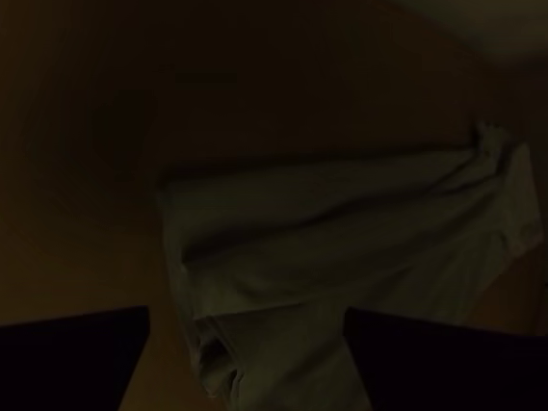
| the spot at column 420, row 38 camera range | 38.3 centimeters |
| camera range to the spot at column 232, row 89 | 20.6 centimeters |
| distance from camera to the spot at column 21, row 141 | 13.3 centimeters |
